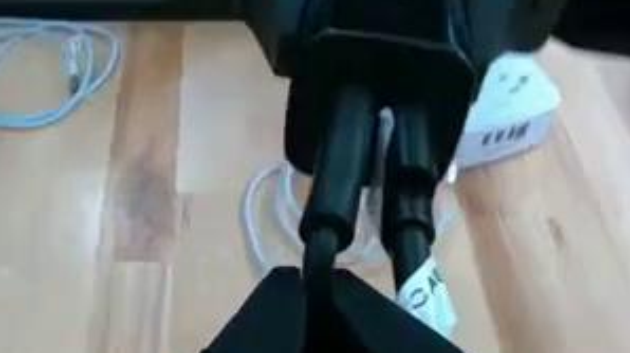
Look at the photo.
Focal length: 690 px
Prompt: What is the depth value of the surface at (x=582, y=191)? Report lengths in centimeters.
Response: ~47.5 centimeters.

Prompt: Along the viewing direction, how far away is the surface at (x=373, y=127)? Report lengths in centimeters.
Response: ~12.5 centimeters.

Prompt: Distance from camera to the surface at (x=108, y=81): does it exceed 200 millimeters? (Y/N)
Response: Y.

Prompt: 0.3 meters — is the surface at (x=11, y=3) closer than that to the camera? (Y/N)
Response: N.

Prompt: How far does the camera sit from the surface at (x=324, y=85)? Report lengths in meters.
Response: ~0.128 meters.

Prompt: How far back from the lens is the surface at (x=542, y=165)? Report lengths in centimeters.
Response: ~48.6 centimeters.

